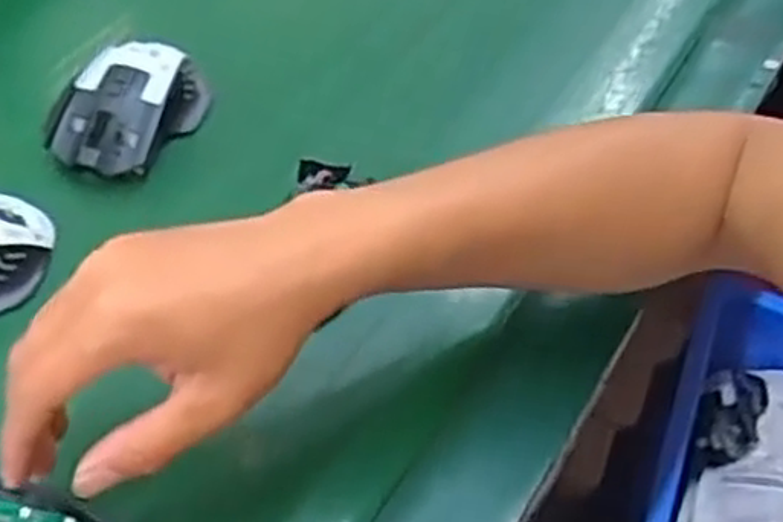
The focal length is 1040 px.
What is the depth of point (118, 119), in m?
0.58
